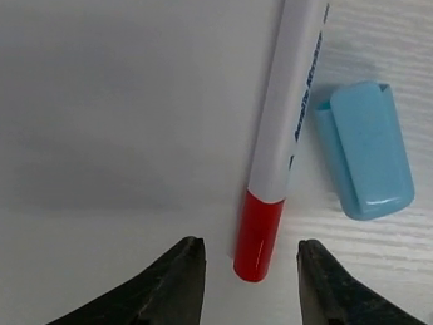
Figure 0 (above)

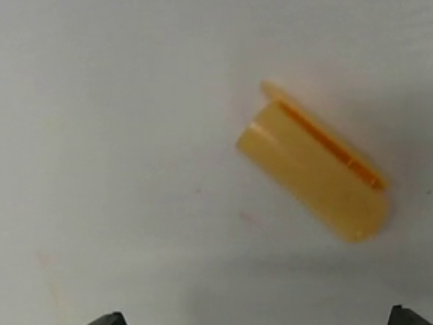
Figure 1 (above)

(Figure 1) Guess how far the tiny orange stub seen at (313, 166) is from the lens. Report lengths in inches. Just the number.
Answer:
6.0
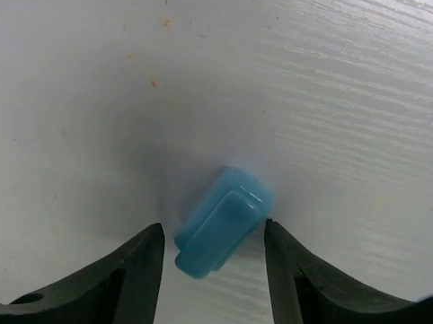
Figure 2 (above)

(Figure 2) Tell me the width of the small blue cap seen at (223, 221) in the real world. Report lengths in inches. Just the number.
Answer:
0.9
